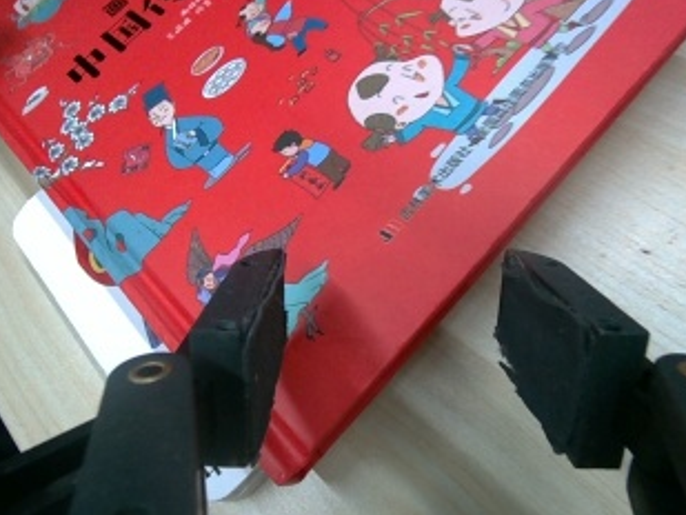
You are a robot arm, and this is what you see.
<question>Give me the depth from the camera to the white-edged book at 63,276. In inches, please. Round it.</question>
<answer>around 6 inches</answer>
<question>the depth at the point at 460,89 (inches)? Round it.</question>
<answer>around 4 inches</answer>
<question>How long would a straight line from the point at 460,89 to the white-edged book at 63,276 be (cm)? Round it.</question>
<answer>around 13 centimetres</answer>
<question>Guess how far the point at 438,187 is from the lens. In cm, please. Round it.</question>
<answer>around 10 centimetres</answer>
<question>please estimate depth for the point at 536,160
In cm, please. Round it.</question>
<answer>around 10 centimetres</answer>
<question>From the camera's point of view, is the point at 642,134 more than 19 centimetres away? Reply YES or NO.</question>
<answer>NO</answer>
